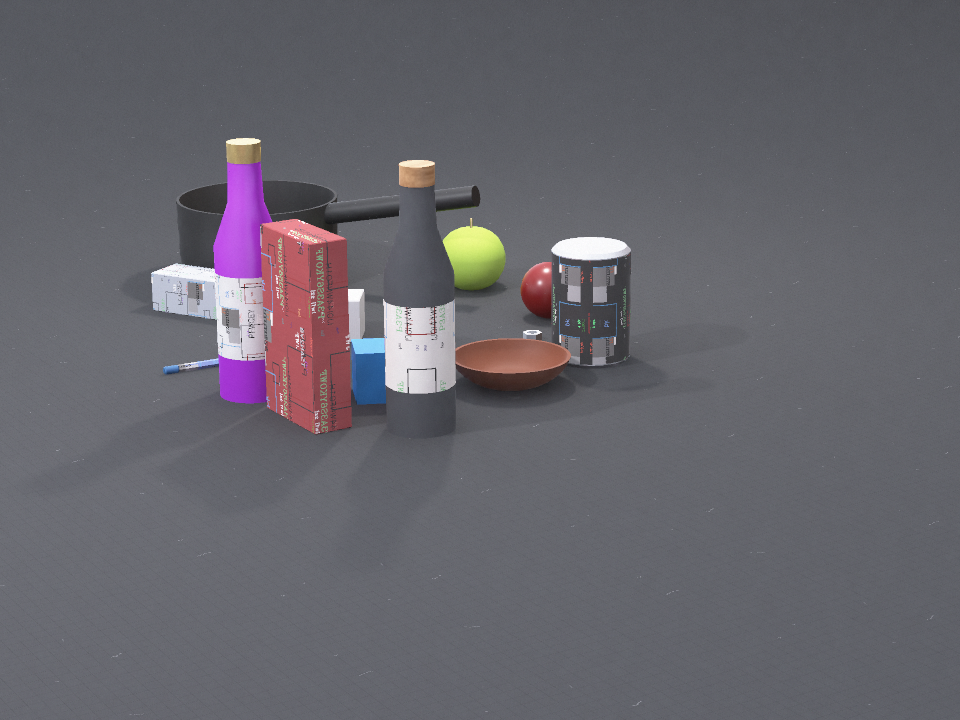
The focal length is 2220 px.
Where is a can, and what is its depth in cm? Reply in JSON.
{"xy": [591, 300], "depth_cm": 204.9}
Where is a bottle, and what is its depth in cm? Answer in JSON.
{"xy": [241, 277], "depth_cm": 194.8}
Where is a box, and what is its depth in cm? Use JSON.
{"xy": [306, 325], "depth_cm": 187.6}
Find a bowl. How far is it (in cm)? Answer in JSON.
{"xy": [511, 363], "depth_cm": 206.5}
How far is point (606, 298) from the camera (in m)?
2.051
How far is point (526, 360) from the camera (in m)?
2.065
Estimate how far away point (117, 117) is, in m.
3.305
